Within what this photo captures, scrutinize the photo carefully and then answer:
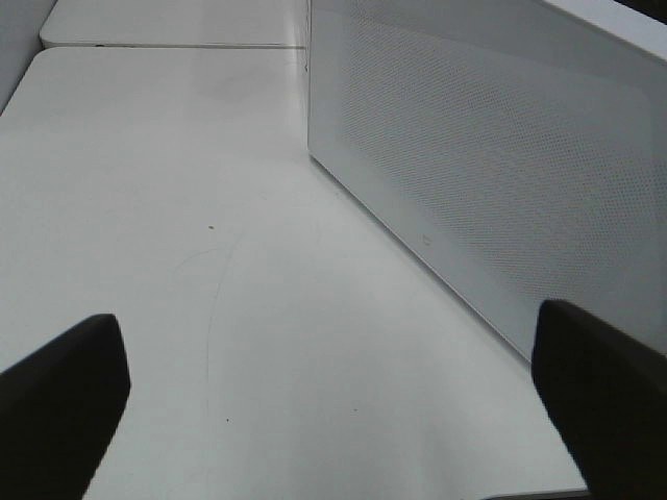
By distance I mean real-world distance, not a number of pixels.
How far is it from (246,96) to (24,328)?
1.182 ft

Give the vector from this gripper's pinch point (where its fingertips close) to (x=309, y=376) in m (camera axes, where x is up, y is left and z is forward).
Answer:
(-0.081, 0.017, 0.267)

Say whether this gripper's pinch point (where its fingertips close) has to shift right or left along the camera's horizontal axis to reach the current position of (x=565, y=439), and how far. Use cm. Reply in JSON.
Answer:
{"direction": "right", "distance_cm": 5.0}

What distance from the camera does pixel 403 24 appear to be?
35.2 centimetres

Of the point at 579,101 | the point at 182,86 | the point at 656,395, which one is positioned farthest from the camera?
the point at 182,86

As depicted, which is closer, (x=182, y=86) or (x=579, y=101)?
(x=579, y=101)

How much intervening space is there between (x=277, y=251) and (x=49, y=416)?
37.9cm

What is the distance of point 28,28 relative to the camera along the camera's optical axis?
0.71 metres

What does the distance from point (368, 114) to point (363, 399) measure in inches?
8.92

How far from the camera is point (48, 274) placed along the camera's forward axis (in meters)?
0.45

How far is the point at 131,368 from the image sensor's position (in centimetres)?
38.8

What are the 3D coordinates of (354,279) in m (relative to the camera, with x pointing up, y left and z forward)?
(-0.046, -0.021, 0.450)

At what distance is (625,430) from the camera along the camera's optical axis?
0.294 feet

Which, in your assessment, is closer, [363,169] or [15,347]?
[15,347]

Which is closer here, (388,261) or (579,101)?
(579,101)

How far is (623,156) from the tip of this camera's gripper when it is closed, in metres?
0.21

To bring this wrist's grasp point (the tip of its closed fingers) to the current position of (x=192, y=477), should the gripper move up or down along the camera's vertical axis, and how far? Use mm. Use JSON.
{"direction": "down", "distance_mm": 131}

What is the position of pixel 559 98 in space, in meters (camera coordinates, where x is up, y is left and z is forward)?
(0.069, -0.122, 0.278)

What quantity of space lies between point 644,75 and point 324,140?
0.31 metres

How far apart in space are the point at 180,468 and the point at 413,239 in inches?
10.10

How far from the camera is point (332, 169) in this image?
1.710 ft

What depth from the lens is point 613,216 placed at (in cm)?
28.1

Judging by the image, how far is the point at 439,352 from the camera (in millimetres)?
404

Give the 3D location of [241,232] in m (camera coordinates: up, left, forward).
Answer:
(-0.005, 0.085, 0.484)

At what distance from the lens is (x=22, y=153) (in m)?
0.55

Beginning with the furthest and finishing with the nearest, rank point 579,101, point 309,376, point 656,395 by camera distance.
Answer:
1. point 309,376
2. point 579,101
3. point 656,395

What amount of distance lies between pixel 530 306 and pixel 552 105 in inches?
5.88
